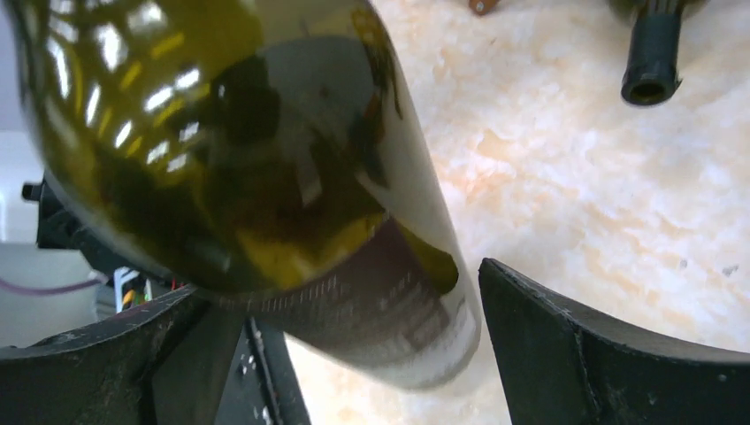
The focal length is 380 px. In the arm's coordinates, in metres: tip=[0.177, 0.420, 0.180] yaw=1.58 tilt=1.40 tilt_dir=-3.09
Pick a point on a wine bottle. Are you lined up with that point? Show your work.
Wine bottle: pixel (225, 128)
Where the gripper would land if it went straight down: (365, 267)
Gap right in the image ≈ 0.003 m
Gap up in the image ≈ -0.013 m (as if seen from straight overhead; perspective puts the point's pixel above the landing spot)
Image right, in the arm's axes = (cos(yaw), sin(yaw)) = (cos(1.58), sin(1.58)) = (-0.009, 1.000)
Image up, in the arm's axes = (-sin(yaw), cos(yaw)) = (-1.000, -0.009)
Move = gap right × image right + gap up × image up = 0.003 × (-0.009, 1.000) + (-0.013) × (-1.000, -0.009) = (0.013, 0.003) m
New position = tip + move = (0.177, 0.420) + (0.013, 0.003) = (0.190, 0.423) m
Distance to move = √(0.013² + 0.003²) = 0.013 m
Lined up (within 0.02 m)? 0.013 < 0.02, so yes
